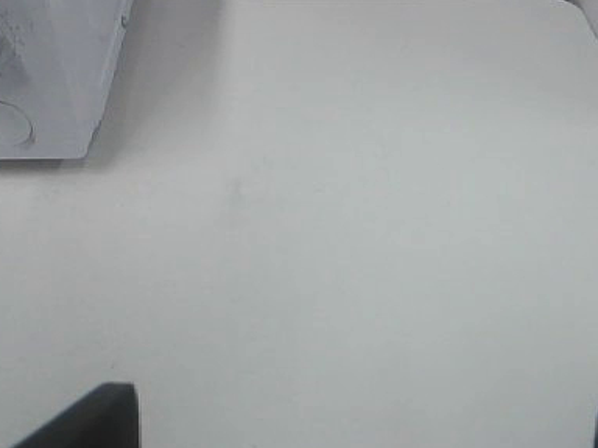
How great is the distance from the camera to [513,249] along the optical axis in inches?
18.98

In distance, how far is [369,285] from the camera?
463 mm

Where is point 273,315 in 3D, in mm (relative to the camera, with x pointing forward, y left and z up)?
(449, 15, -52)

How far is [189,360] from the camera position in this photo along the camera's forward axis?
1.408 ft

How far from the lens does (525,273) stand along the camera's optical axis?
18.44 inches

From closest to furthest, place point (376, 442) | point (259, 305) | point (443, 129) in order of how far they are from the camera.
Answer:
point (376, 442)
point (259, 305)
point (443, 129)

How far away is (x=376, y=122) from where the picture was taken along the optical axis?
575 millimetres

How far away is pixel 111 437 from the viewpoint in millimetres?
104

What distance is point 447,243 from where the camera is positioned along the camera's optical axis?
48.6 cm

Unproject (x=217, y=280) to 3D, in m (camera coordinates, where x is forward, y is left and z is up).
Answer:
(0.468, 0.048, -0.034)

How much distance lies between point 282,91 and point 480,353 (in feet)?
0.89

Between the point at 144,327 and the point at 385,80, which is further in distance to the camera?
the point at 385,80

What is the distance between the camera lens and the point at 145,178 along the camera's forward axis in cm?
53.4

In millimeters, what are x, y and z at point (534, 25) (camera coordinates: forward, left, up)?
(669, -206, 174)

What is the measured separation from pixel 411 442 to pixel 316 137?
24.9cm

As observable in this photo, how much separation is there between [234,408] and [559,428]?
169mm

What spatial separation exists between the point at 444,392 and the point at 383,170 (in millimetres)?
182

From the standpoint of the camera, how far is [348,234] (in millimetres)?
494

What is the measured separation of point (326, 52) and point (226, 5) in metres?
0.11

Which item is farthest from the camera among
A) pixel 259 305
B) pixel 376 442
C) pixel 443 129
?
pixel 443 129

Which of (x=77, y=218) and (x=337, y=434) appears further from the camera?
(x=77, y=218)

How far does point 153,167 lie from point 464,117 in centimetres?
22.9

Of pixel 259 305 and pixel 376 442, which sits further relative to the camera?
pixel 259 305
